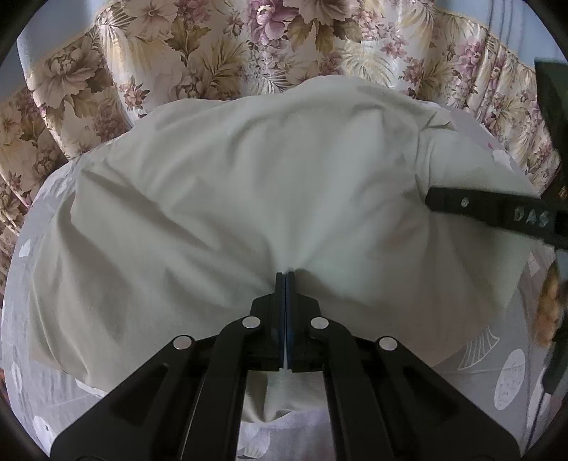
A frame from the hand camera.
1. So how far away from us is point (171, 189) in this picture in inches?
5.4 inches
2. Depth estimate for point (383, 198), please. Answer in inches.
4.8 inches
3. What is the Euclidean distance between point (271, 41) and point (267, 305) in inches?
15.3 inches
4. distance point (274, 245) and point (203, 81)
Answer in inches.
15.5 inches
5. How far into the scene is point (265, 75), counting from the camera in inches?
13.1 inches
